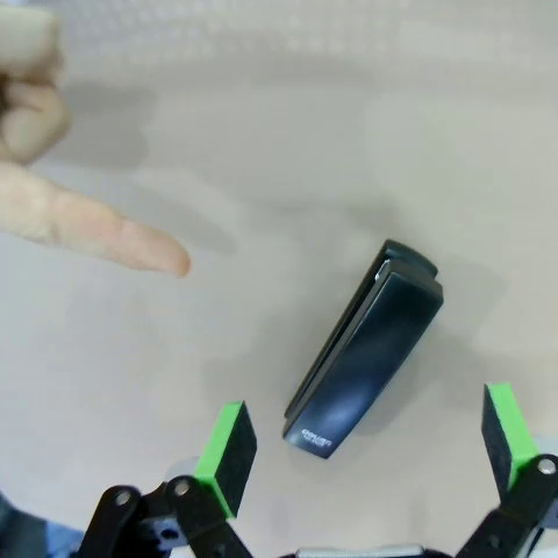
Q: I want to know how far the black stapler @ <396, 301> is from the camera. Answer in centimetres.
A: 17.5cm
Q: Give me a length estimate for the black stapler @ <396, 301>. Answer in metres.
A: 0.118m
